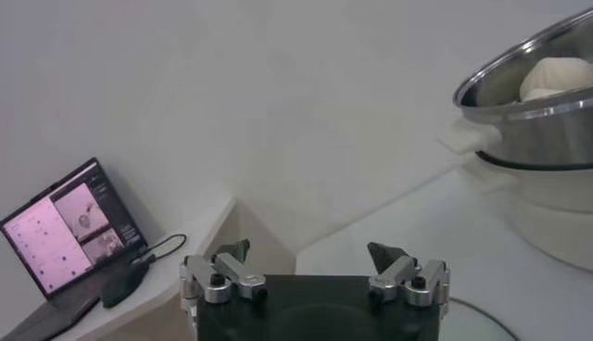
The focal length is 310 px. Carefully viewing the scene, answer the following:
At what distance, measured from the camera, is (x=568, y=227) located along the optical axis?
0.325 metres

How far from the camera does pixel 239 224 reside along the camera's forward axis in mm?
770

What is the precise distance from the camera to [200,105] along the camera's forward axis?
2.258ft

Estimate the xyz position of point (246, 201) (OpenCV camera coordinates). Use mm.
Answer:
(-125, 73, 748)

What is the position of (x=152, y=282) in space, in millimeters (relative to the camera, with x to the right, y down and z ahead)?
(-237, 179, 492)

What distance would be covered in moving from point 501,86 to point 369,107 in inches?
10.62

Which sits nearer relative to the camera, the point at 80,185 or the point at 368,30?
the point at 368,30

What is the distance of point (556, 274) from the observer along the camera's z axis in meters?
0.361

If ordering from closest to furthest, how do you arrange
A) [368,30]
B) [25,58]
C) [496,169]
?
[496,169], [368,30], [25,58]

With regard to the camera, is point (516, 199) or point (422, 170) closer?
point (516, 199)

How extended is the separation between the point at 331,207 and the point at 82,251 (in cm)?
64.2

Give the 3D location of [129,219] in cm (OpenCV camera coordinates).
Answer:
(-41.1, 11.5, 73.7)

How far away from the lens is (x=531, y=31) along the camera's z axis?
1.961 feet

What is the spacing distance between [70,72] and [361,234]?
755 millimetres

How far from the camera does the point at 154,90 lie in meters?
0.687

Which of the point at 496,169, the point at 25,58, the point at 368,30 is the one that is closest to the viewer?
the point at 496,169

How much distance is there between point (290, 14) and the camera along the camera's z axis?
62.0 centimetres

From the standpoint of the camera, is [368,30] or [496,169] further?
[368,30]

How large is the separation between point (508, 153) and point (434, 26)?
39.2 cm

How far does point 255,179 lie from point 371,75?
34.9 cm

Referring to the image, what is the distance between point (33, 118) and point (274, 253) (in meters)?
0.672

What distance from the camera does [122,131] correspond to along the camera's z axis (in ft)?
2.363

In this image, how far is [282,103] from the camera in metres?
0.673
